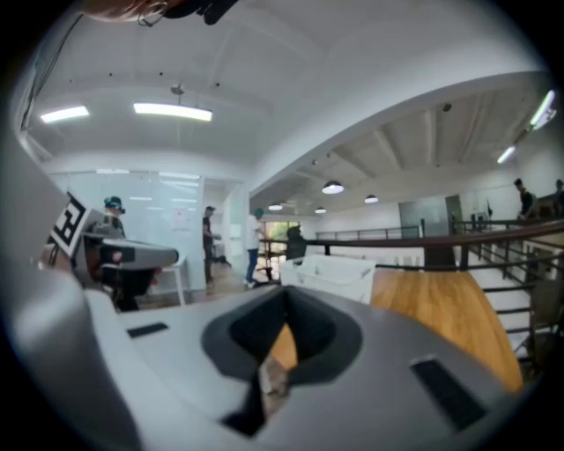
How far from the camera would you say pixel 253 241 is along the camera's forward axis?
238.3 cm

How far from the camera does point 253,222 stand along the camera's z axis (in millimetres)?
2397

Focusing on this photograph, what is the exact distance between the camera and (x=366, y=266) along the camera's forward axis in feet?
1.544

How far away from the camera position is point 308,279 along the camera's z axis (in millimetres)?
432

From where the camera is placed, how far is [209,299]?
1791 millimetres

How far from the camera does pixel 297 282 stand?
0.483 metres

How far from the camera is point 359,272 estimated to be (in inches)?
19.37

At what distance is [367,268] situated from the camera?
466mm

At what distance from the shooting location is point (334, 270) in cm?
58.6
